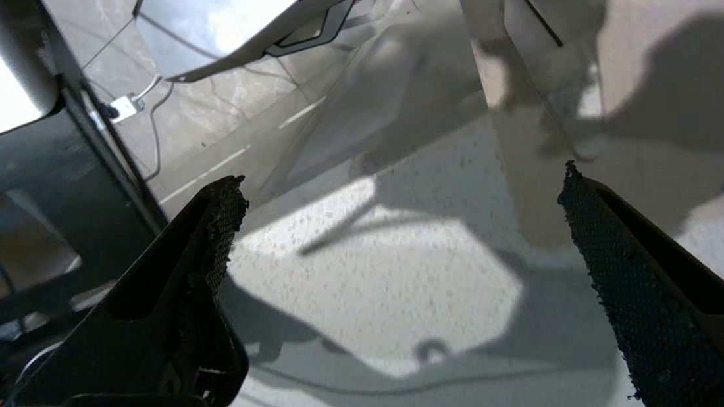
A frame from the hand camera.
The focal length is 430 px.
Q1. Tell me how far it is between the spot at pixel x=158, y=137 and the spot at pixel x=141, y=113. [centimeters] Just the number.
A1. 7

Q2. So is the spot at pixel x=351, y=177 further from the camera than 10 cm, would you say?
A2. Yep

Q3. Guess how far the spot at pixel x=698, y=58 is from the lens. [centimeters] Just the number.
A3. 18

